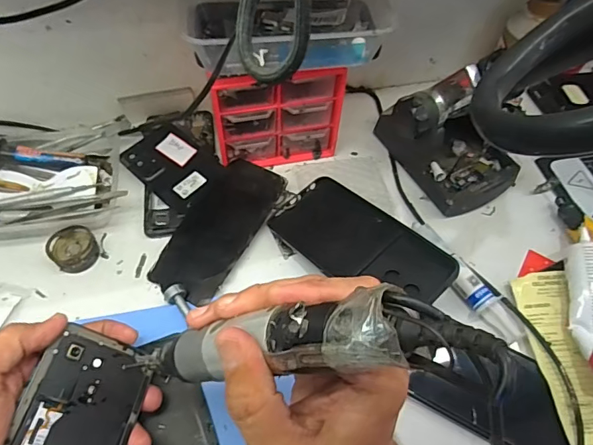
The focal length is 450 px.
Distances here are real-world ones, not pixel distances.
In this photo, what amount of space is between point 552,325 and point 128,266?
38.5 centimetres

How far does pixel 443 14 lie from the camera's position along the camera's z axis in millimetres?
514

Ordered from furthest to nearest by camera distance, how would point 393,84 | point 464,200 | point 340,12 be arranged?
point 393,84
point 464,200
point 340,12

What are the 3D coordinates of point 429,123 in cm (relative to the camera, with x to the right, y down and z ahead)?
(12.3, -9.3, 41.6)

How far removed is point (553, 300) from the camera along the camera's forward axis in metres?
0.405

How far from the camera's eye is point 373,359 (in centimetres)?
16.9

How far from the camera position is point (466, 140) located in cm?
49.9

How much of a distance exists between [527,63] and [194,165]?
1.056 feet

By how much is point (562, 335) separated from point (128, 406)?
355mm

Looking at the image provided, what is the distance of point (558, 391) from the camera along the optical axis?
0.362 metres

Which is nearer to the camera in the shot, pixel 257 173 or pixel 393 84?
pixel 257 173

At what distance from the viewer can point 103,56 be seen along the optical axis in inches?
17.67

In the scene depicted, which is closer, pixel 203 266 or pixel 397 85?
pixel 203 266

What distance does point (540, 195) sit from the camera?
0.477m

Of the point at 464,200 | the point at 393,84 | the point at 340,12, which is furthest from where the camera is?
the point at 393,84

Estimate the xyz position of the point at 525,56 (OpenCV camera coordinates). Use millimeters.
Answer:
(131, -95, 256)

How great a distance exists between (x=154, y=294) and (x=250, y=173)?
15.2cm

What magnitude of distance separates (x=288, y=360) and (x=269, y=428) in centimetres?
3.3

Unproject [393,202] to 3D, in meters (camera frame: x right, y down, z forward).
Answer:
(0.100, -0.021, 0.462)

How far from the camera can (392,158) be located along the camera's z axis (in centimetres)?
49.8

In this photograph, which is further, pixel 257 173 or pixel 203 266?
pixel 257 173

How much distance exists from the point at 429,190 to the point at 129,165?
1.026 ft

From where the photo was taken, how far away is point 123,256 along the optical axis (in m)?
0.424
